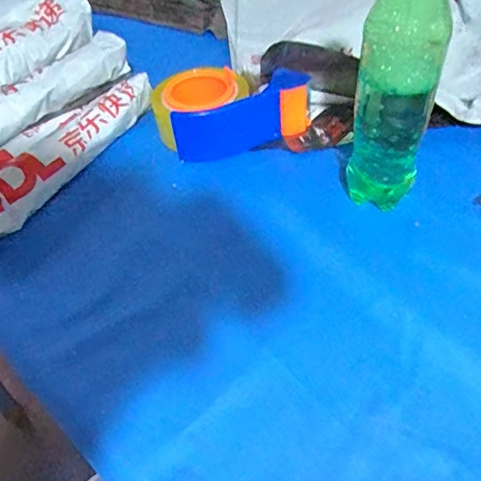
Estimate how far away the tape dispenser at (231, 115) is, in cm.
55.3
